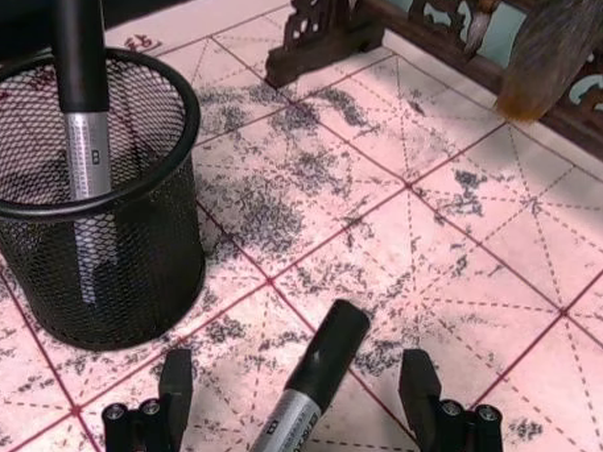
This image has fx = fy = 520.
Q: Guess how far the marker at pixel (309, 393) is from the lens.
A: Approximately 20.5cm
Q: What's the 3D distance the marker at pixel (309, 393) to the surface at (201, 100)?
A: Approximately 20.6cm
Q: The surface at (413, 67) and the surface at (312, 377): which one is nearer to the camera?
A: The surface at (312, 377)
Q: The surface at (269, 432) is how far from the camera?
A: Approximately 19.6cm
Q: For this image, is the surface at (201, 100) less than 70cm away from the camera?
A: Yes
